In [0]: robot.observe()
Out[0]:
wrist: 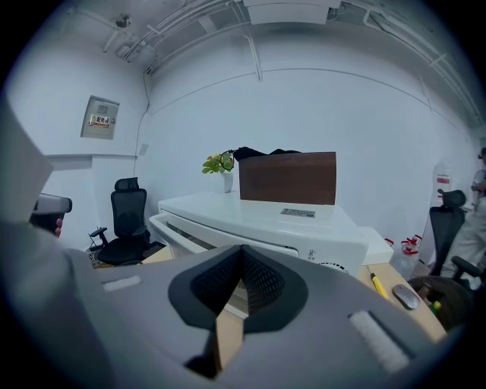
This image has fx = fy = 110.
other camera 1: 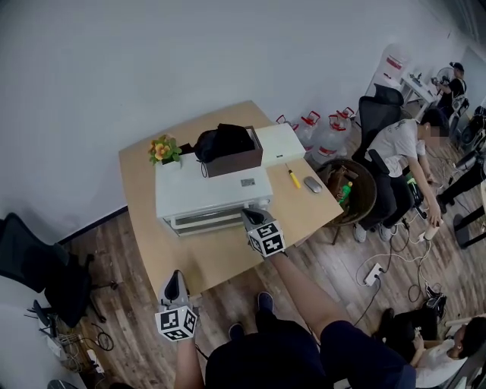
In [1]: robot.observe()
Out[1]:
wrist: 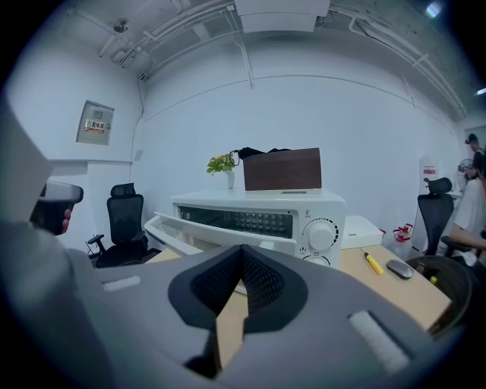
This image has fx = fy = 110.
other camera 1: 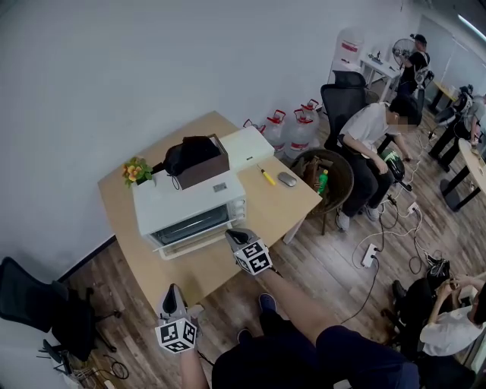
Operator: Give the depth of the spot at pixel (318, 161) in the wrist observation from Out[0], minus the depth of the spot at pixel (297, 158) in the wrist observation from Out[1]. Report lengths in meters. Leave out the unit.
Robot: -0.074
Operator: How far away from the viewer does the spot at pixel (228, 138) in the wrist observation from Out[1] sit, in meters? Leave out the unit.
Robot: 1.065
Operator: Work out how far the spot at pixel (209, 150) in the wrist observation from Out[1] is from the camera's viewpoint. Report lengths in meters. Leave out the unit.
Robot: 1.122
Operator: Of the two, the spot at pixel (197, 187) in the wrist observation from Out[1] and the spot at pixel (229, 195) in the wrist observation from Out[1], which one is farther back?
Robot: spot at pixel (197, 187) in the wrist observation from Out[1]
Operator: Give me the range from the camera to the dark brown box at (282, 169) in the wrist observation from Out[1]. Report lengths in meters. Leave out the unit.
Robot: 0.275
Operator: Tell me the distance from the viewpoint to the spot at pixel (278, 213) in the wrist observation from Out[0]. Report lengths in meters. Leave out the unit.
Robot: 0.166
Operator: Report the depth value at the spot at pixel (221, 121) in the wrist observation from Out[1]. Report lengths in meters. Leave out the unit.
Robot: 1.065
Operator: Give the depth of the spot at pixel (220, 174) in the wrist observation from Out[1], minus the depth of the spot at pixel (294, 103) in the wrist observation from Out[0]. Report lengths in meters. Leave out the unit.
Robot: -0.380
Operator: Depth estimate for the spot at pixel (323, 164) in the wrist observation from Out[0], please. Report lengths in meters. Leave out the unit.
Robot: 0.178
